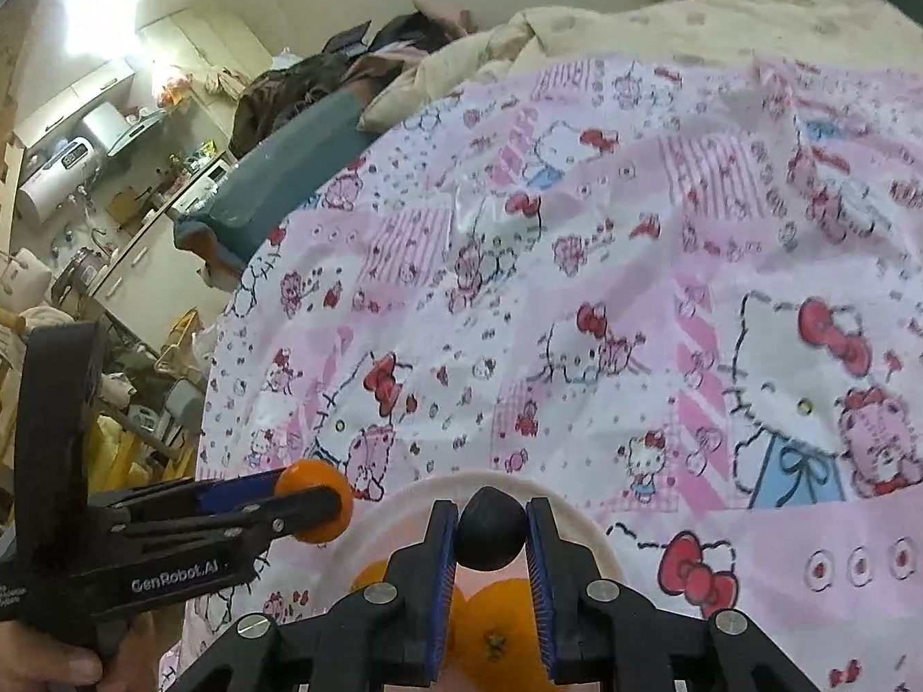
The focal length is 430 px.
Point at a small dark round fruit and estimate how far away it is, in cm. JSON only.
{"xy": [492, 529], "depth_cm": 10.7}
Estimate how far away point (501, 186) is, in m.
0.38
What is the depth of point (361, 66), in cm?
60.5
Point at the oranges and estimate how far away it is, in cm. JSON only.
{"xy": [502, 642], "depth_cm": 15.5}
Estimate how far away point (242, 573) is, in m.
0.12
